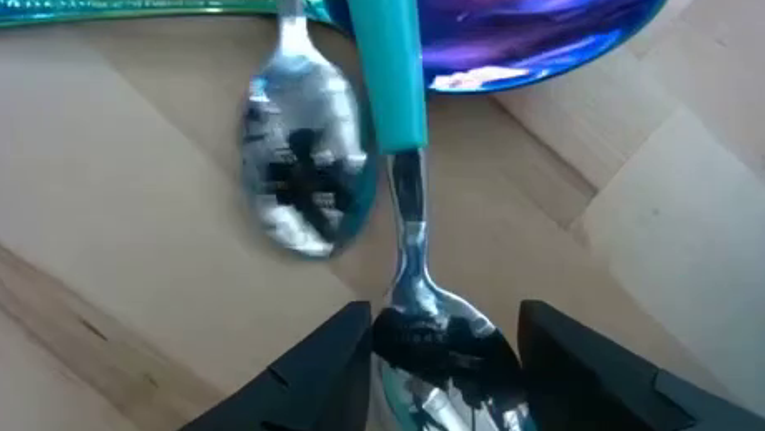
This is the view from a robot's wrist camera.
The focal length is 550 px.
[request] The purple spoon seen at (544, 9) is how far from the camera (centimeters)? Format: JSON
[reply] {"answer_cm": 10.5}
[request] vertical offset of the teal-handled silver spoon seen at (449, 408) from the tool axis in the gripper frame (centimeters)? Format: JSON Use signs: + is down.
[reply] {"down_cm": 1.2}
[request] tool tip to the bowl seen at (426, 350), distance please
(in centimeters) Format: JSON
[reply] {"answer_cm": 0.8}
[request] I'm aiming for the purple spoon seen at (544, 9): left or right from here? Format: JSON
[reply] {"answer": "right"}
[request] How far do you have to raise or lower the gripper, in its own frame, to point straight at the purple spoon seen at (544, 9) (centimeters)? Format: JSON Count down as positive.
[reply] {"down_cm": -6.1}
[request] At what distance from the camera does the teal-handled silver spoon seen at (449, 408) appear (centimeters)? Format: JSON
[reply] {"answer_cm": 10.6}
